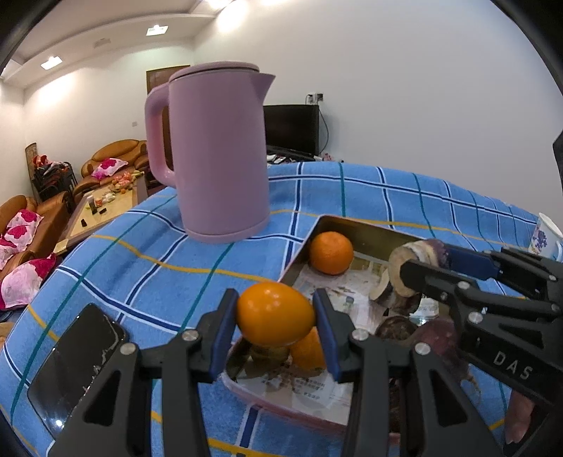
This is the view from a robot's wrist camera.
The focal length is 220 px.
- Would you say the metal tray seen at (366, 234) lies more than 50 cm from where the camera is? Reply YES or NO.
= NO
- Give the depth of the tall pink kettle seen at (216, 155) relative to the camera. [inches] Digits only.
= 8.8
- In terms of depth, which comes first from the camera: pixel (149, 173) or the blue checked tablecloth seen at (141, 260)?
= blue checked tablecloth seen at (141, 260)
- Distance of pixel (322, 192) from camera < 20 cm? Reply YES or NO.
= NO
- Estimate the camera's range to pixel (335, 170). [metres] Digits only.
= 0.364
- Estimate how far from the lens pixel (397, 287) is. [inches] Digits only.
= 5.2
